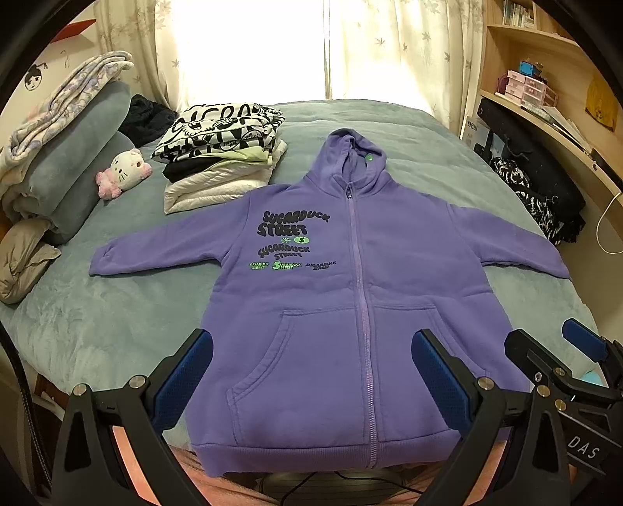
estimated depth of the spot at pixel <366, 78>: 41 in
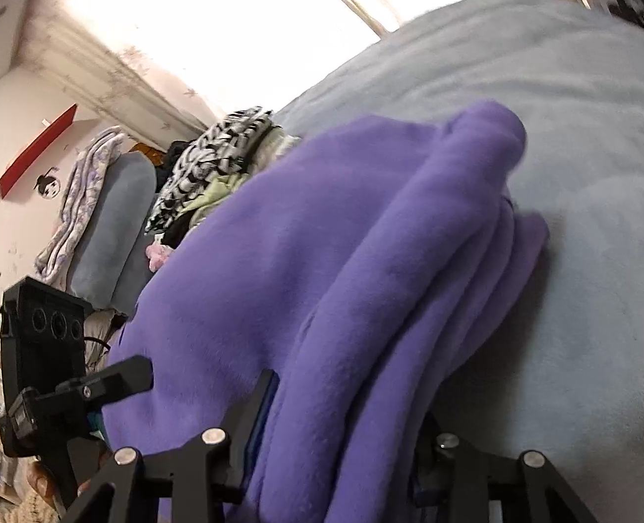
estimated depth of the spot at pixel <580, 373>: 4 in
